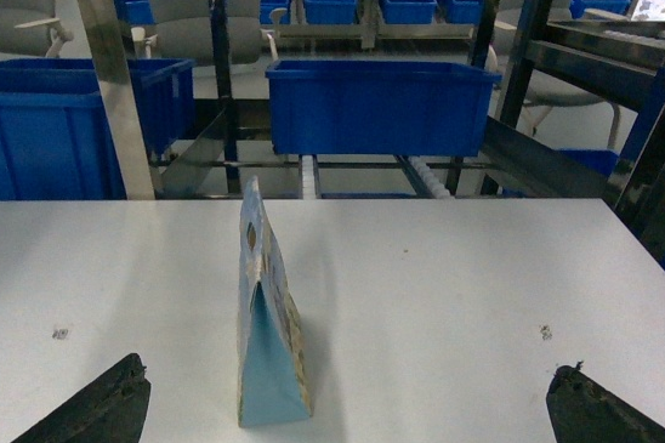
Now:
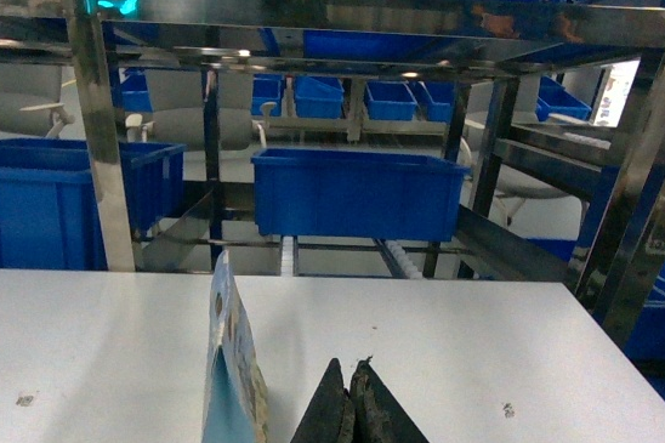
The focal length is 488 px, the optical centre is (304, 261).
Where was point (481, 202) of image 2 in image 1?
[509, 112]
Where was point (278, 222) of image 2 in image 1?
[296, 141]
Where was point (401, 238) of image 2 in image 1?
[425, 154]
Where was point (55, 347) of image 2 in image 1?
[83, 280]
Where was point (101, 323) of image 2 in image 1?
[126, 254]
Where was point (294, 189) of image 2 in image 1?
[312, 105]
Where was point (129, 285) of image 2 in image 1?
[150, 214]
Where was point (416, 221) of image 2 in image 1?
[442, 135]
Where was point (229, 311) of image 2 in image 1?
[263, 242]
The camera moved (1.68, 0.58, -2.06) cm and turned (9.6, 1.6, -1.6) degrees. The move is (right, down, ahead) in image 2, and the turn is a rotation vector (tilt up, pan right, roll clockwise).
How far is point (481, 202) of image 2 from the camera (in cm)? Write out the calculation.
Same point in image 1: (509, 112)
Lens distortion: small
With the camera's turn undone = (509, 112) rotated by (-9.6, -1.6, 1.6) degrees = (489, 204)
Disparity in x = 489 − 481 = 8 px, too small to triangulate
Estimated depth ≈ 128.9 cm
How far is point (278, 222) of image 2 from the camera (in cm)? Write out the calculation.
Same point in image 1: (296, 141)
Lens distortion: small
With the camera's turn undone = (296, 141) rotated by (-9.6, -1.6, 1.6) degrees = (285, 225)
Disparity in x = 285 − 278 = 7 px, too small to triangulate
Estimated depth ≈ 107.2 cm
